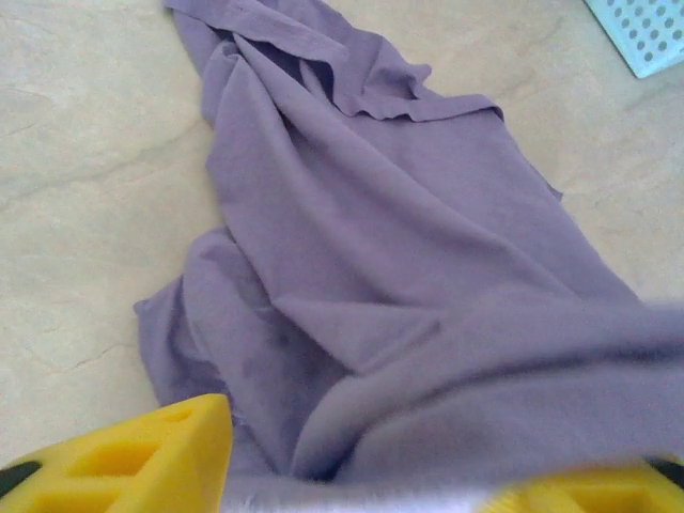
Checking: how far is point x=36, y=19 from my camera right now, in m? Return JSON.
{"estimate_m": 0.308}
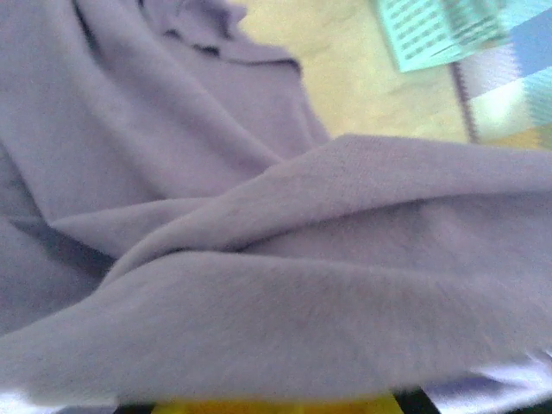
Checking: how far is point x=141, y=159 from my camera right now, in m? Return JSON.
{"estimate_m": 0.208}
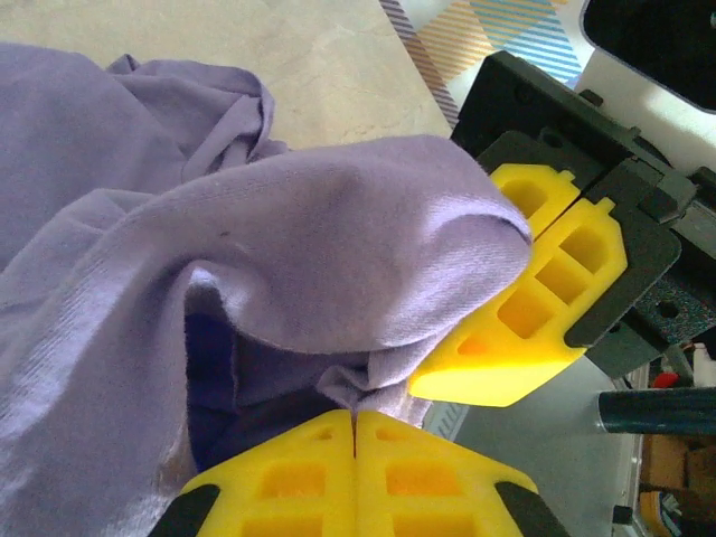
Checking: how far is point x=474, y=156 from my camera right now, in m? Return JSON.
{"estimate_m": 0.151}
